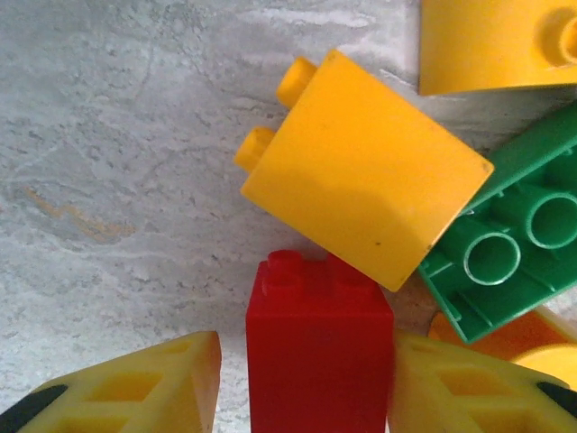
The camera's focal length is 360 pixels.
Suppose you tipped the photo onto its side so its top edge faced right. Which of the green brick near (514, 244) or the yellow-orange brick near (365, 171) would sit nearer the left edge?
the green brick
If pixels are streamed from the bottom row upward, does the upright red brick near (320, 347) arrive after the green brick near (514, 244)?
no
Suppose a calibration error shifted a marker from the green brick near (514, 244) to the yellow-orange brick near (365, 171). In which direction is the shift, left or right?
left
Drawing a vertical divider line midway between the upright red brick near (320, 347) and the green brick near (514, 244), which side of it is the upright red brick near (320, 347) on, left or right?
left
